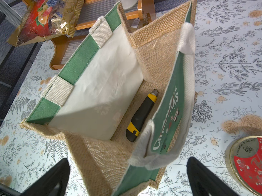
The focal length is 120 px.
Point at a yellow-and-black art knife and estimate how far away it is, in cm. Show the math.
Location: (141, 116)
Edges: (128, 139), (154, 89)
Apparent size = √((154 - 128)² + (139 - 89)²) = 56 px
True size ≈ 16.3 cm
Depth = focal length · true size / apparent size = 120 · 16.3 / 56 = 34.9 cm
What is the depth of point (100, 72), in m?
0.25
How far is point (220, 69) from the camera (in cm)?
34.1
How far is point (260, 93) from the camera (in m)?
0.29
